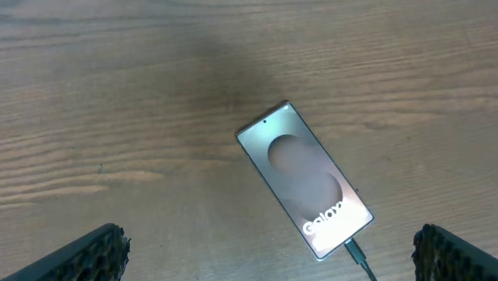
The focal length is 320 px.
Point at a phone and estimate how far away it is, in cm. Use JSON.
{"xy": [328, 213], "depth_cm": 34.3}
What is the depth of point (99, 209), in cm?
33.8
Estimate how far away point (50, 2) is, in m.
0.414
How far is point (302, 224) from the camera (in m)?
0.339
